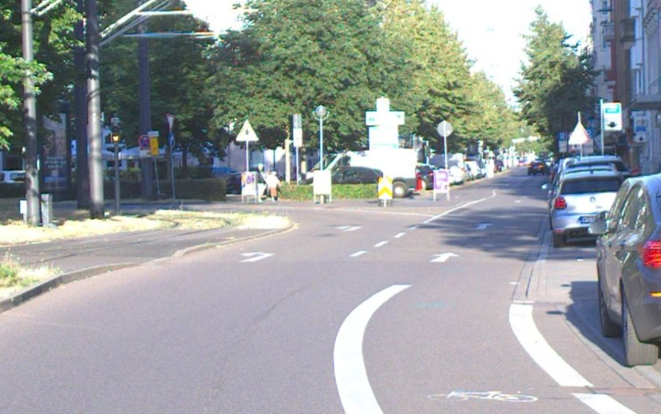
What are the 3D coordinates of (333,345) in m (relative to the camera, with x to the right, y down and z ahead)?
(0.03, 1.20, 23.19)

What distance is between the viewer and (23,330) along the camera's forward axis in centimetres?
2445

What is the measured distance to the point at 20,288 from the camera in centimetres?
2927

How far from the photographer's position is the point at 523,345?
76.3 feet

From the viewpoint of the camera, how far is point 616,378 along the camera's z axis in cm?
2012

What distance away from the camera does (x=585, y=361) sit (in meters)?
21.7

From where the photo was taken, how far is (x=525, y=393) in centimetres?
1888

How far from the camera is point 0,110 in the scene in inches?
2241

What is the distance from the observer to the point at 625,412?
17.3m

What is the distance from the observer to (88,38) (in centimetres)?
6712
